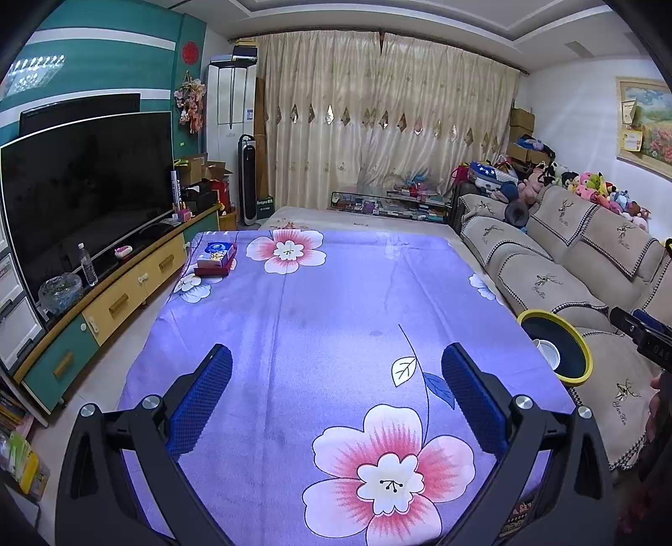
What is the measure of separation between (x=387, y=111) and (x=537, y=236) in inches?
79.16

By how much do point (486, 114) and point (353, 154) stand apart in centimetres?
171.0

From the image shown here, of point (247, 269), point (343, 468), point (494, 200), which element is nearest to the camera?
point (343, 468)

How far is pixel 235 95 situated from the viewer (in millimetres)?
2000

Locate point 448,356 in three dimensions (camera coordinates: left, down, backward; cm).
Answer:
(-4.8, 3.4, -9.9)

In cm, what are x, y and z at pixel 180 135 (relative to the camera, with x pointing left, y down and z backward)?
(148.1, -135.9, -188.8)

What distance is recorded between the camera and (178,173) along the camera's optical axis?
1.674 metres

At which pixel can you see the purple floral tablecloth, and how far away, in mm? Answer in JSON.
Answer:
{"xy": [336, 303], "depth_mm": 406}

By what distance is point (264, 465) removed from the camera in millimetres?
184

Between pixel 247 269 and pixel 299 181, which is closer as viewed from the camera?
pixel 247 269

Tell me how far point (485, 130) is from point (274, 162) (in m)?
2.533

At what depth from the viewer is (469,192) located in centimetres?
218.5

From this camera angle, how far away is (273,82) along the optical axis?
7.509 ft

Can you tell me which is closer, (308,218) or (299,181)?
(308,218)

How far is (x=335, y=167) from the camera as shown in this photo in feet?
9.291

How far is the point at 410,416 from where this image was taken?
0.785ft

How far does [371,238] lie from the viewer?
22.89 inches

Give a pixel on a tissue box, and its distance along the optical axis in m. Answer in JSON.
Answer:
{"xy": [216, 256], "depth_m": 0.443}

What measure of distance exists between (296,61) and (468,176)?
228.8 cm
